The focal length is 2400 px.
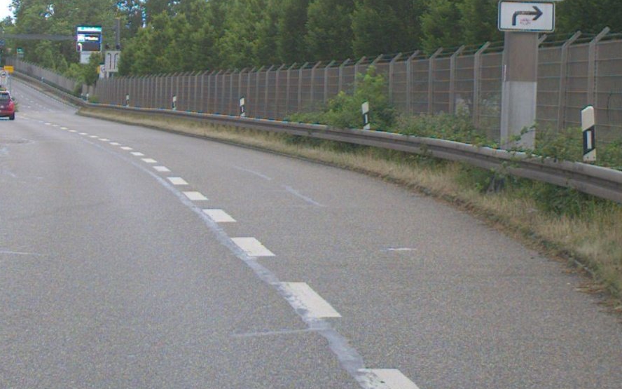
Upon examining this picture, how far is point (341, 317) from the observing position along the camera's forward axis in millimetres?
16212

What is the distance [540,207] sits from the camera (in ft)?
94.0

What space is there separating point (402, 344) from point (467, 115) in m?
27.0

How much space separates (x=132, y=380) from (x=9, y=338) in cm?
231

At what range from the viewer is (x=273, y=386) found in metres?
12.5

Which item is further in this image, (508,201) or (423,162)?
(423,162)

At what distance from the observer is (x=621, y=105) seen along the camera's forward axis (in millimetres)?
30163

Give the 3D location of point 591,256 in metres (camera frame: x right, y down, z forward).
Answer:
(2.42, 0.53, 20.96)

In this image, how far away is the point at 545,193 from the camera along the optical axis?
26.7m

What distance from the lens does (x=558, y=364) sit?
13442 mm

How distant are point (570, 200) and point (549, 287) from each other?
8.61m

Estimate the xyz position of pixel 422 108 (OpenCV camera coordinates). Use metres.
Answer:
(2.29, -1.75, 49.60)

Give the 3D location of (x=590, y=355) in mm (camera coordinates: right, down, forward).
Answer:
(1601, 920, 13937)

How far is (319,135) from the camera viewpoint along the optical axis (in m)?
60.1

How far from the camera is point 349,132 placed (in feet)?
177

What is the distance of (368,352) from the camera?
14.2 meters

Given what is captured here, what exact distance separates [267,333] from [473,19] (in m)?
43.0

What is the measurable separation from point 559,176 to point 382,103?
74.0ft

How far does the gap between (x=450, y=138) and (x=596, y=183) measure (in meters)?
14.9
